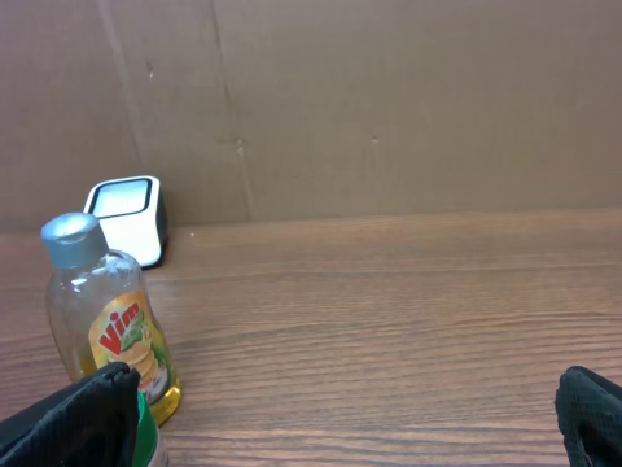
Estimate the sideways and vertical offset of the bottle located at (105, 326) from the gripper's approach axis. 15.9 cm to the left, 9.2 cm down
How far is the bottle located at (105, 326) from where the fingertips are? Roughly 23.3 cm
